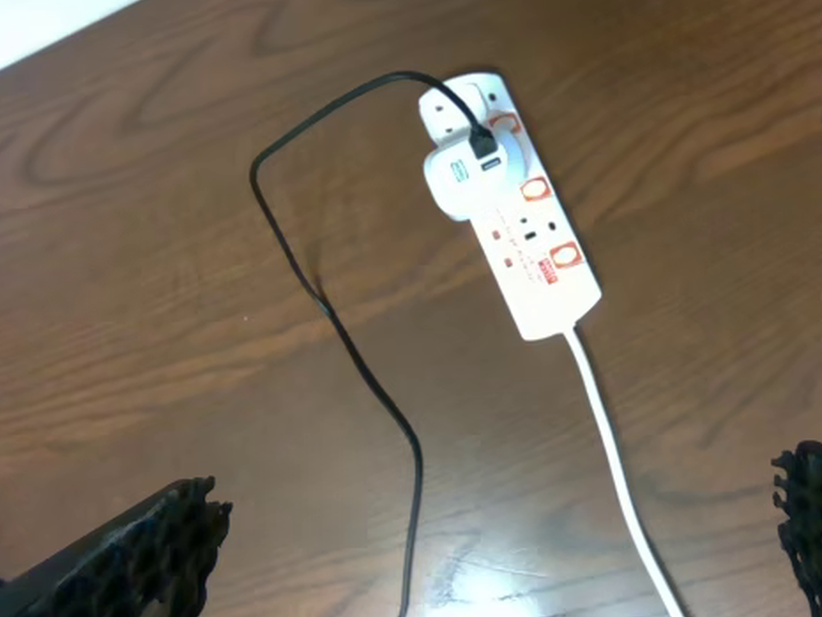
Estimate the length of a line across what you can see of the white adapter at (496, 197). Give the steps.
Physical span ≈ 18.9 cm
Edges: (450, 101), (561, 331)
Span in pixels = √((561 − 450)² + (331 − 101)²) = 255 px
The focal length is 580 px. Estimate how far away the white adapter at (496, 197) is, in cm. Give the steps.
Depth = focal length × physical span / span in pixels = 580 × 18.9 / 255 = 43.0 cm
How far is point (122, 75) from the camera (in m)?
0.500
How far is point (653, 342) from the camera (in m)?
0.422
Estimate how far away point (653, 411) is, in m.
0.418
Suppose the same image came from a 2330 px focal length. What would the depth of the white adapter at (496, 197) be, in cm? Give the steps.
Depth = focal length × physical span / span in pixels = 2330 × 18.9 / 255 = 172.7 cm
